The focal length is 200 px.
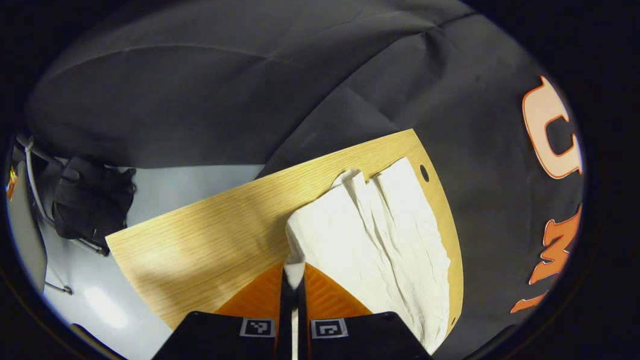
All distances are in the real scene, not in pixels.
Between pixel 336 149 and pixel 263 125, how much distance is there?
27.7cm

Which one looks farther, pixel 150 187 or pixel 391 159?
pixel 150 187

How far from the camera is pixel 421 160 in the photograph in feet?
1.72

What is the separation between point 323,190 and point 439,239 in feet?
1.21

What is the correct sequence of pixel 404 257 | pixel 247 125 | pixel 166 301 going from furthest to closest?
pixel 247 125 → pixel 404 257 → pixel 166 301

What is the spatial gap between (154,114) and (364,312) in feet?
1.96

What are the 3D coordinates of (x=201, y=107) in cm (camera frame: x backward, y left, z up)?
(-40.4, 30.1, 22.3)

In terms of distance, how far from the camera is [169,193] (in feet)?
2.07

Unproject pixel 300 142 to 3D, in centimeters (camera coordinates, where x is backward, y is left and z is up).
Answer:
(-65.5, 6.6, 15.0)

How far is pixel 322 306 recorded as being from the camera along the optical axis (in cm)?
7.9

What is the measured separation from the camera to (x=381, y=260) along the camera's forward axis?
229 millimetres

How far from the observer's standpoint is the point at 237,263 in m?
0.13

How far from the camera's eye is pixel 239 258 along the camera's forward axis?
13.7 centimetres

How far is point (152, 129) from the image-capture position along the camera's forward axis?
0.39 metres

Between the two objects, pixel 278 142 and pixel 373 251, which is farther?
pixel 278 142

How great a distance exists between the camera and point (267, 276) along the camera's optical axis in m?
0.11

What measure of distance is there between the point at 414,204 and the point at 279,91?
442 millimetres

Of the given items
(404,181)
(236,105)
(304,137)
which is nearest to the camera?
(404,181)

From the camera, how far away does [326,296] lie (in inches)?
3.50

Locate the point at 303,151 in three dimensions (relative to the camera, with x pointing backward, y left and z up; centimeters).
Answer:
(-68.9, 5.8, 11.9)

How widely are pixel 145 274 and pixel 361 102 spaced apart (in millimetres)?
624

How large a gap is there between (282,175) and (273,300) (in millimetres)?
142

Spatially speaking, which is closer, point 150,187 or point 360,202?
point 360,202
